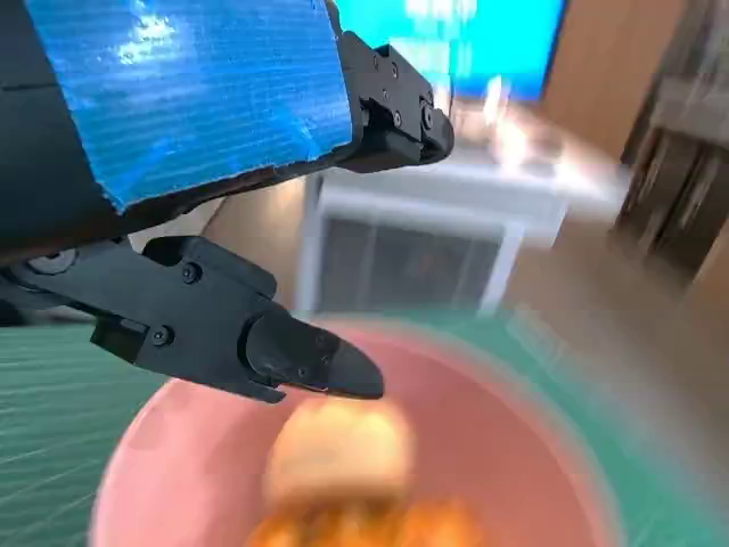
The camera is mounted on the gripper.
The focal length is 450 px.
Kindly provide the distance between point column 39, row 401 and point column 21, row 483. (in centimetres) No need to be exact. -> 7
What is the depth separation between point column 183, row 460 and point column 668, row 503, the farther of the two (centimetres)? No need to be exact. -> 13
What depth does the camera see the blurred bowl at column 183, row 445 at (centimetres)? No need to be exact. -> 19
